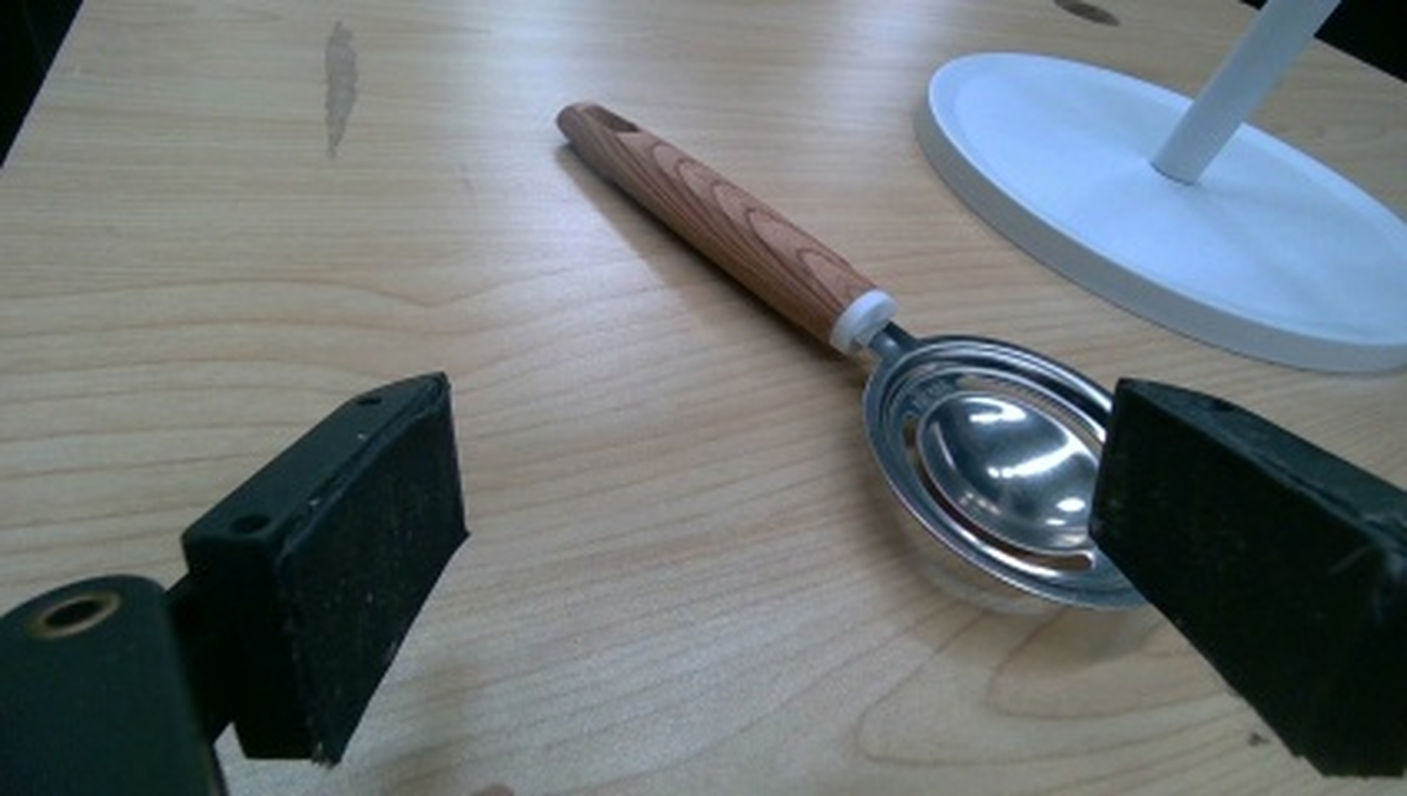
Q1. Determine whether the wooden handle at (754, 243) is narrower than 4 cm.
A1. yes

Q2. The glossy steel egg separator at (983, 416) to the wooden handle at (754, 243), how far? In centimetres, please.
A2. 6.9 cm

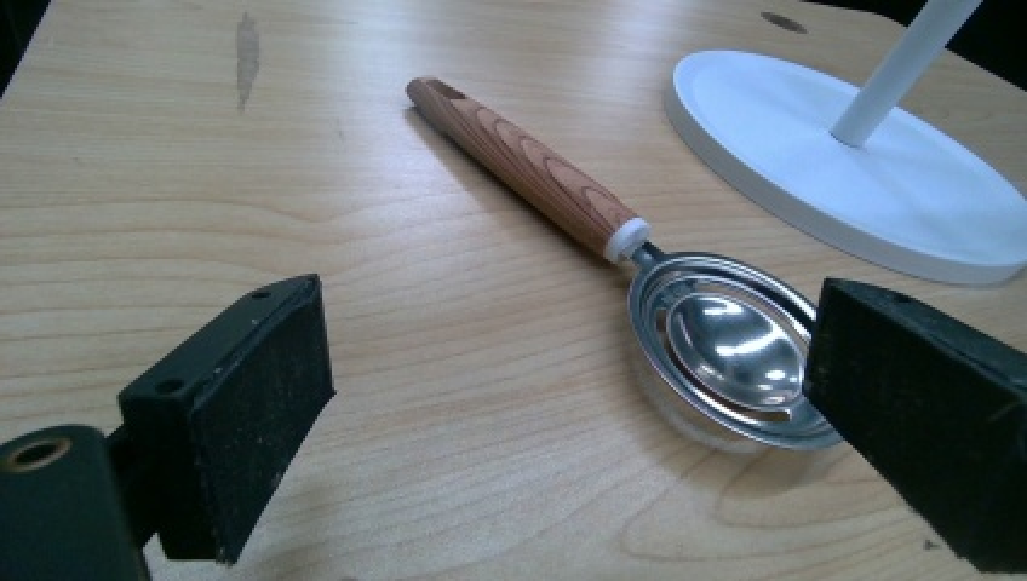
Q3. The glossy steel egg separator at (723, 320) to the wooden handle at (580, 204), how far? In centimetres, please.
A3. 5.9 cm

